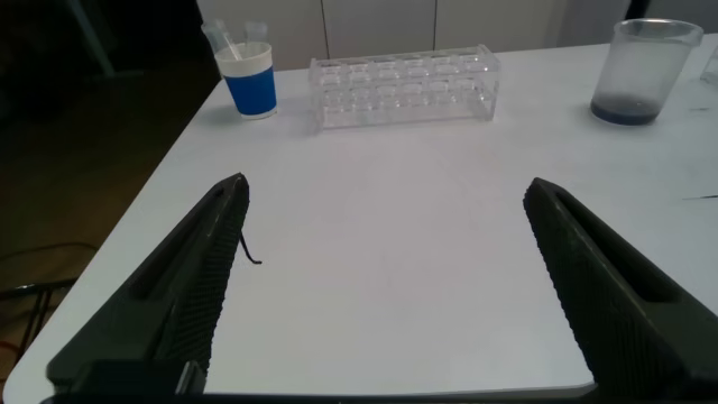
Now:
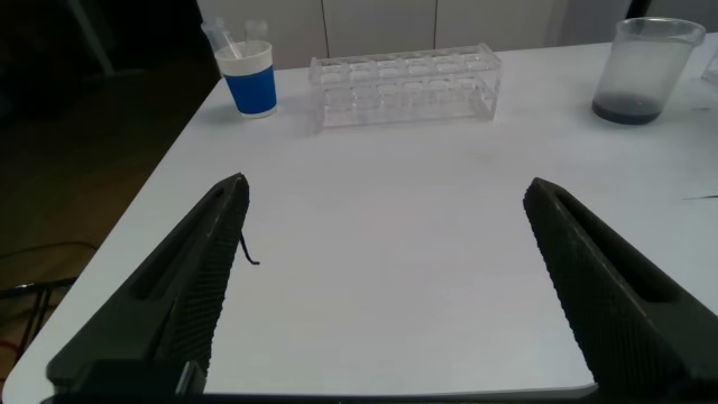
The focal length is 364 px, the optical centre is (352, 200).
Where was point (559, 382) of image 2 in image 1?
[558, 381]
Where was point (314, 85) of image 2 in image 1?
[314, 86]
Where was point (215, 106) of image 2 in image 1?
[215, 107]
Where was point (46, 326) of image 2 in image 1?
[47, 326]
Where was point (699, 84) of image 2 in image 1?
[698, 85]
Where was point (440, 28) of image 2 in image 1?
[439, 29]
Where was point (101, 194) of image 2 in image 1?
[101, 195]
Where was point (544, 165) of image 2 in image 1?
[543, 165]
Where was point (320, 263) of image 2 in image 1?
[320, 263]
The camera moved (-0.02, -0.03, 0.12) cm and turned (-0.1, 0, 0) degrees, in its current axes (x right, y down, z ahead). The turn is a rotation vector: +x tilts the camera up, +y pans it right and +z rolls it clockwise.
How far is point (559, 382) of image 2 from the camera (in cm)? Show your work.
Match in image 1: (558, 381)
Lens distortion: small
With the camera's turn undone = (558, 381) rotated by (0.1, 0, 0) degrees = (558, 380)
Parallax in y = 380 - 382 = -2 px, too small to triangulate
Estimated depth ≈ 22.9 cm
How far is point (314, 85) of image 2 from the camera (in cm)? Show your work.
Match in image 1: (314, 86)
Lens distortion: small
With the camera's turn undone = (314, 86) rotated by (0.1, 0, 0) degrees = (314, 85)
Parallax in x = 314 - 314 = 0 px, too small to triangulate
Estimated depth ≈ 46.7 cm
